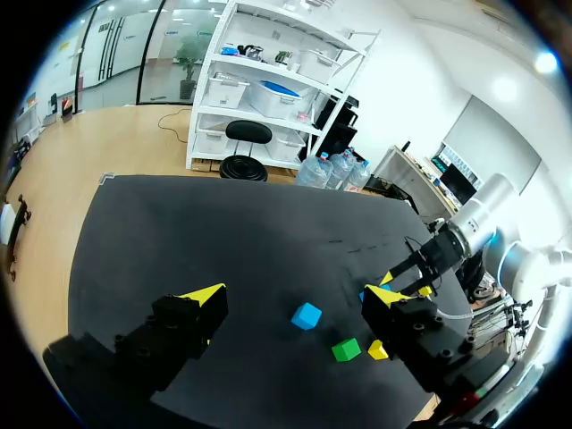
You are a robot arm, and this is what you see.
the point at (340,80) z-depth:
1.61 metres
farther one between the point at (254,235) and the point at (290,102):
the point at (290,102)
depth reading for the point at (190,96):
2.22 metres
